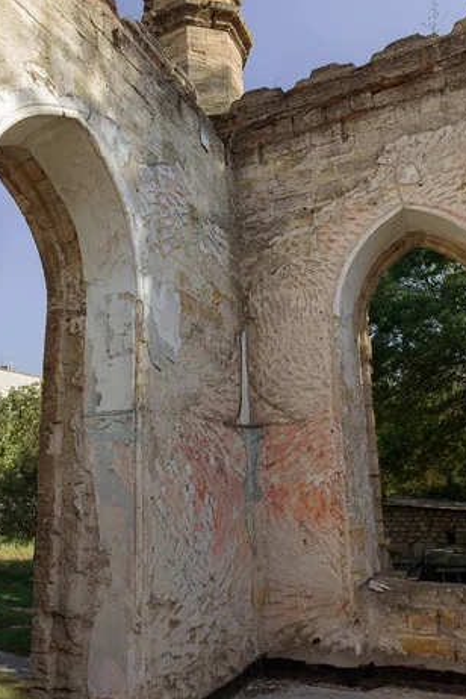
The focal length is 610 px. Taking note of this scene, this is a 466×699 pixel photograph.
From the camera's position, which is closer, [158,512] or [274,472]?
[158,512]

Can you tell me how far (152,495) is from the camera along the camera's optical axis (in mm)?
3485

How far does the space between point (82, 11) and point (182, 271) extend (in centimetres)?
174

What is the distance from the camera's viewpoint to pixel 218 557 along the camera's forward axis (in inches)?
163

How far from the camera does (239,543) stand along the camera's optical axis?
446cm

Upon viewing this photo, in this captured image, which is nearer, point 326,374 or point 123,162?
point 123,162

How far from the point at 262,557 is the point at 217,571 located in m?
0.65

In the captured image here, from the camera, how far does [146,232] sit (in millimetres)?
3906

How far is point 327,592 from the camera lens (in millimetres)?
4405

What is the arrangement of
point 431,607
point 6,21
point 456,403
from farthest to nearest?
point 456,403
point 431,607
point 6,21

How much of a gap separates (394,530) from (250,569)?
773 cm

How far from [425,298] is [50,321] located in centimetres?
759

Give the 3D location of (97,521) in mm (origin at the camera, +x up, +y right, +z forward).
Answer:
(-957, -757, 3410)

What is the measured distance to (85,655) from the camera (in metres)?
3.28

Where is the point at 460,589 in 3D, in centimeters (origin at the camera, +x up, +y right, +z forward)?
(-161, 153, 418)

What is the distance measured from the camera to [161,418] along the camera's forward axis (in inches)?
146

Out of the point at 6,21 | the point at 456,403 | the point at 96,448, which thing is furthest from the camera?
the point at 456,403

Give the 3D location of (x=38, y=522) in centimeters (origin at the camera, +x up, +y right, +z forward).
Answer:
(-101, -113, 355)

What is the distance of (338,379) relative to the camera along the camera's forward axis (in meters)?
4.69

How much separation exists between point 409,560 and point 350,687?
23.8 ft

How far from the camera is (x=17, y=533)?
9.96m

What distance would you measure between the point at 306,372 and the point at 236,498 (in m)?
1.10

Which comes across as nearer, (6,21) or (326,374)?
(6,21)
